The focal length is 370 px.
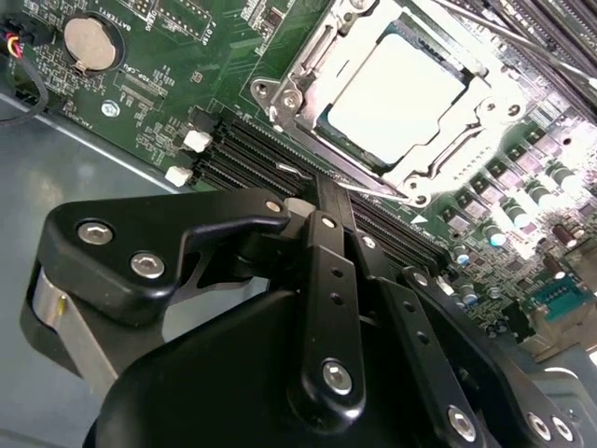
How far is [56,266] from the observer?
6.9 centimetres

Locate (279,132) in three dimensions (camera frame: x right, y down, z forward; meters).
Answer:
(-0.008, -0.041, 0.168)

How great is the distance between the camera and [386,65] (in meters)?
0.143

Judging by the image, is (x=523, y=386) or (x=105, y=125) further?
(x=105, y=125)

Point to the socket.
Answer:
(308,104)

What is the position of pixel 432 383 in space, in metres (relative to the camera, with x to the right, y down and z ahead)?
(0.026, 0.031, 0.070)

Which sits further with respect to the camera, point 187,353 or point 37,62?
point 37,62

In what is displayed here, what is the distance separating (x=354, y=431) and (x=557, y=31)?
15.9cm

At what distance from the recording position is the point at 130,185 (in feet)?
0.560

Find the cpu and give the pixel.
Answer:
[397,94]

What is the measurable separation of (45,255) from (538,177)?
0.197 m

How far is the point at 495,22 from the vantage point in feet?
0.453

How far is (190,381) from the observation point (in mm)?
58

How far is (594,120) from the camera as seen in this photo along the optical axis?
0.156 meters

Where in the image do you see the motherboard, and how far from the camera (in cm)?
[186,56], 15.3 cm

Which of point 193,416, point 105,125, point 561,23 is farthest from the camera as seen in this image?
point 105,125

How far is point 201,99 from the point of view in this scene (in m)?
0.162

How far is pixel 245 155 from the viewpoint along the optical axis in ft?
0.569

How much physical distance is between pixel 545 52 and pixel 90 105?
19.2cm

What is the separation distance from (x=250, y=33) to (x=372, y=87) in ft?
0.175
